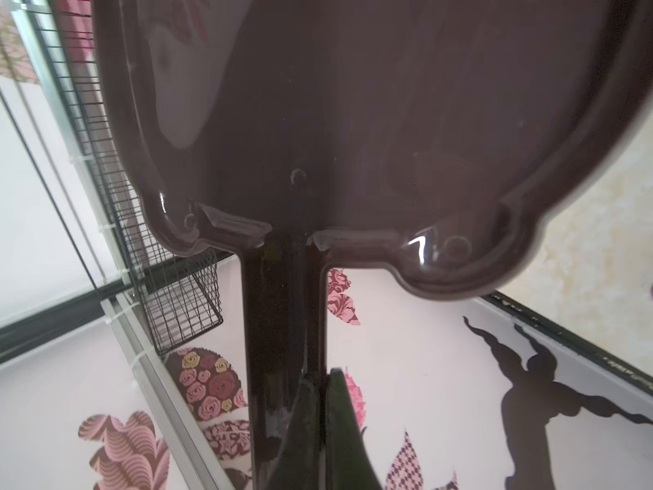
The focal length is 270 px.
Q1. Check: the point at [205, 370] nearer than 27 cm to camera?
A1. no

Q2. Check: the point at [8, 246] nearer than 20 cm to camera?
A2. no

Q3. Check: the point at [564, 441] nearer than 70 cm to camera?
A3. yes

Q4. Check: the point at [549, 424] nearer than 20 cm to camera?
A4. no

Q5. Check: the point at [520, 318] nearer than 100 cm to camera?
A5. yes

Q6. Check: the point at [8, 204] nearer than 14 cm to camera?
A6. no

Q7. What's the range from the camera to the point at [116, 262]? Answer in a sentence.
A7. It's about 39.6 cm away.

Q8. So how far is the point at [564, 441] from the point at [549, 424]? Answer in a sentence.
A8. It comes to 1.9 cm.

